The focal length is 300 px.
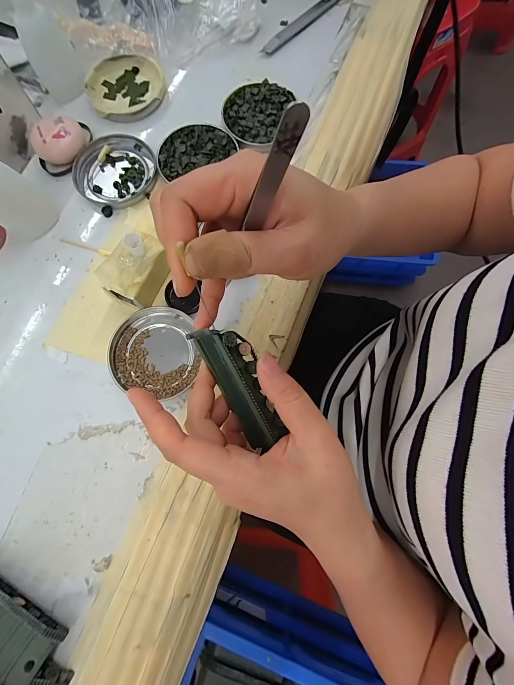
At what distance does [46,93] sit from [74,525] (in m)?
0.43

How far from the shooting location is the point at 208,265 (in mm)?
138

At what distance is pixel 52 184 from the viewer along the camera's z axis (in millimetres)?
298

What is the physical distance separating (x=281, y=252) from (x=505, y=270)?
0.15 meters

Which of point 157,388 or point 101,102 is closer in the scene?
point 157,388

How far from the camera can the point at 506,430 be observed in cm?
16.2

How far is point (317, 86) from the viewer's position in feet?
1.10

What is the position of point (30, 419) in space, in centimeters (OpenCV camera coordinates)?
(-18.8, 6.4, 24.1)

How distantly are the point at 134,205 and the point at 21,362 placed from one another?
177mm

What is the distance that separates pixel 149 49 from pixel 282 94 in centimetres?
15.9

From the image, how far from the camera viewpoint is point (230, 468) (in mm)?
156

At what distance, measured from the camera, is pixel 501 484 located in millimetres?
153

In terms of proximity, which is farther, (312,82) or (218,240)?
(312,82)

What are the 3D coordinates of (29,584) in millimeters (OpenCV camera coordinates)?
(-169, 180, 212)

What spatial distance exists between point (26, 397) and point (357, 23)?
52.2cm

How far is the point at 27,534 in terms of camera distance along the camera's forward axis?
0.722 ft

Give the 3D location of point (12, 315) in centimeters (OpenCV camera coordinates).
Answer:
(-22.0, -2.4, 26.4)

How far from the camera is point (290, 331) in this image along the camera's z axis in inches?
10.36

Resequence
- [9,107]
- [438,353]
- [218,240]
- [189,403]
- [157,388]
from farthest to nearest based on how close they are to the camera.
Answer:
[9,107] → [157,388] → [438,353] → [189,403] → [218,240]

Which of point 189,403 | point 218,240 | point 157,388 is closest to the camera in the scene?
point 218,240

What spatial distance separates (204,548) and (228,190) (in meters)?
0.24

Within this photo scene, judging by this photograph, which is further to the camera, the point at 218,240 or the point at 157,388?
the point at 157,388

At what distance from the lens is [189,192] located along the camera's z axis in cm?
13.4
